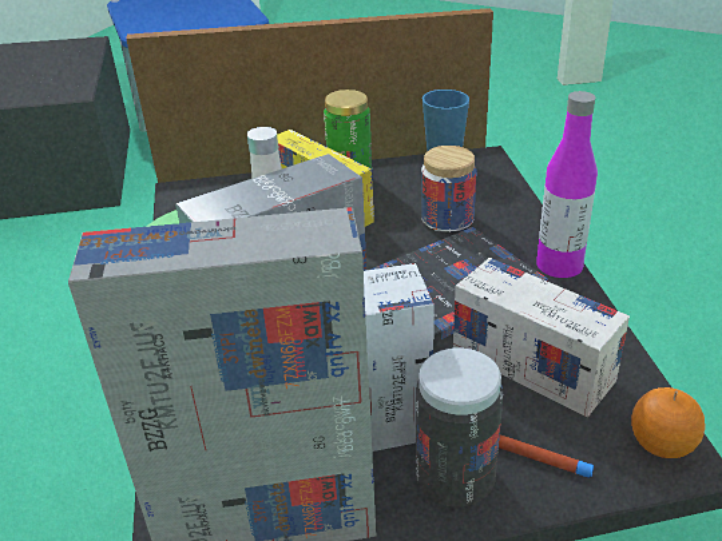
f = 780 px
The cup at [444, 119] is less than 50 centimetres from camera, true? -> no
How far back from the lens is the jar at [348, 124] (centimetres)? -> around 109.6 centimetres
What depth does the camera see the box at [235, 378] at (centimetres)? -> around 55.4 centimetres
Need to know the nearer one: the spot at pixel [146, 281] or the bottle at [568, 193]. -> the spot at pixel [146, 281]
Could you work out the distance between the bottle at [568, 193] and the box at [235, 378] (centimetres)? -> around 50.5 centimetres
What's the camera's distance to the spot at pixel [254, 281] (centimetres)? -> around 50.8 centimetres
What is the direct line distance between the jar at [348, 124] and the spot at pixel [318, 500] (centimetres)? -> around 59.8 centimetres
